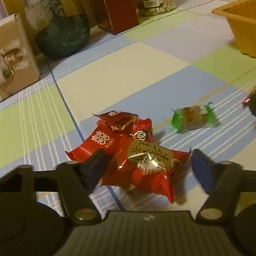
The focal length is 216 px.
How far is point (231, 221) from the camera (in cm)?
5.6
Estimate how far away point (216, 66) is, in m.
0.28
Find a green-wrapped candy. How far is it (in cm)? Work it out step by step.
Pixel: (193, 116)
Opposite edges: (170, 123), (215, 114)
Size in the image = √((215 − 170)² + (123 − 114)²) = 46 px
Real size ≈ 4.4 cm
Distance = focal length × real size ÷ size in the image = 216 × 4.4 ÷ 46 = 20.7 cm
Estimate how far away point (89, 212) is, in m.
0.06
